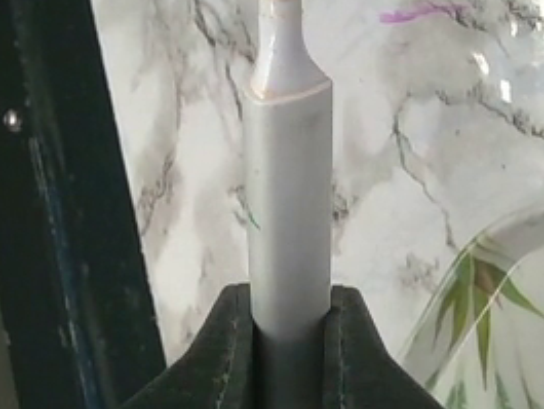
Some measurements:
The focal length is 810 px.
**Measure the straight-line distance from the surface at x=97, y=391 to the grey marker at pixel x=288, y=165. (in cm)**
31.9 centimeters

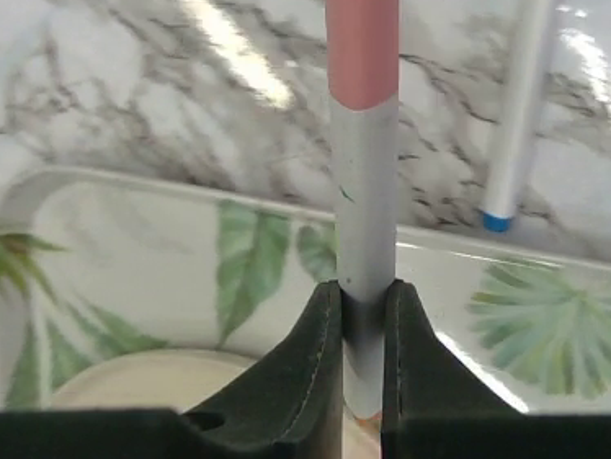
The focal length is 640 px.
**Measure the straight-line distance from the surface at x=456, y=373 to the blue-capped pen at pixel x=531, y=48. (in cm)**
15.6 centimeters

